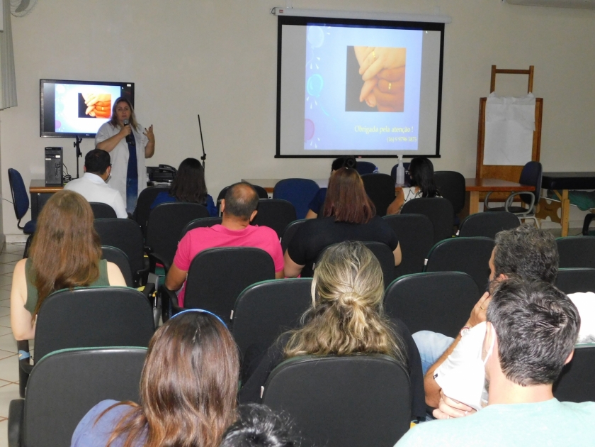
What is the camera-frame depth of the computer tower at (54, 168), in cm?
628.9
